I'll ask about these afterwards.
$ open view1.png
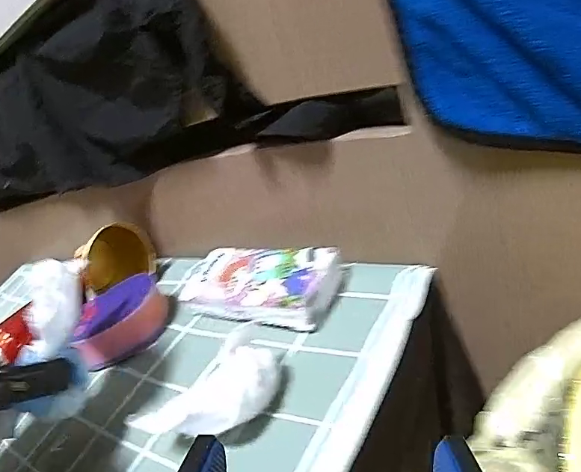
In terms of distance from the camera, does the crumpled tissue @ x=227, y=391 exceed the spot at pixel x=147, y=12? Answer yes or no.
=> No.
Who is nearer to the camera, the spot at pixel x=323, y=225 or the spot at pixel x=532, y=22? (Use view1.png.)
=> Looks like the spot at pixel x=532, y=22.
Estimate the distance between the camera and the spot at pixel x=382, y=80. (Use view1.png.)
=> 25.6 centimetres or so.
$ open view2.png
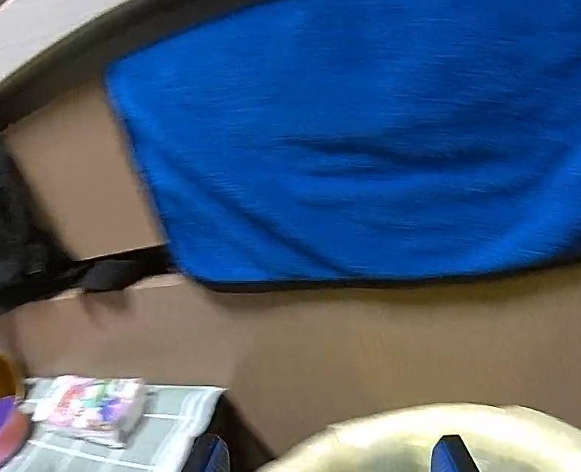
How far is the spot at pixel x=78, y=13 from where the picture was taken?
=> The camera is 23.6 centimetres from the spot at pixel x=78, y=13.
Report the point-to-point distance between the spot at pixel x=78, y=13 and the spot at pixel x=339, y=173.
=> ~18.7 centimetres
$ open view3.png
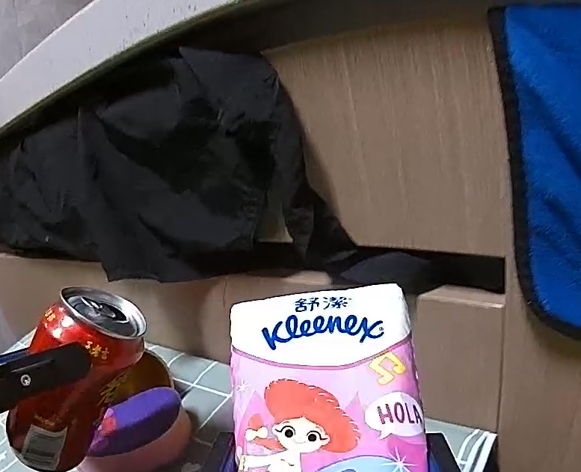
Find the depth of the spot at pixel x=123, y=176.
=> Estimated at 37.5 centimetres.
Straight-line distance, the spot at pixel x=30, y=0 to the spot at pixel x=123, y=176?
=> I'd say 82.4 centimetres.
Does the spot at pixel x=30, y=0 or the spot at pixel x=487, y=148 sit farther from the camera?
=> Farther: the spot at pixel x=30, y=0
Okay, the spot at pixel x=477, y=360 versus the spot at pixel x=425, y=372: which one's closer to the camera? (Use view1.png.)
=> That's the spot at pixel x=425, y=372.
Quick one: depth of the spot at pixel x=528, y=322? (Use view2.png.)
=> About 25.1 centimetres from the camera.
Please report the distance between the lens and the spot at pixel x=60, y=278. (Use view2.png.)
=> Looks like 37.4 centimetres.
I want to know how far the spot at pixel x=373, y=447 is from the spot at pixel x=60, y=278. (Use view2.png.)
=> Around 29.9 centimetres, point to point.
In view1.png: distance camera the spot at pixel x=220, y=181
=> I'd say 36.0 centimetres.
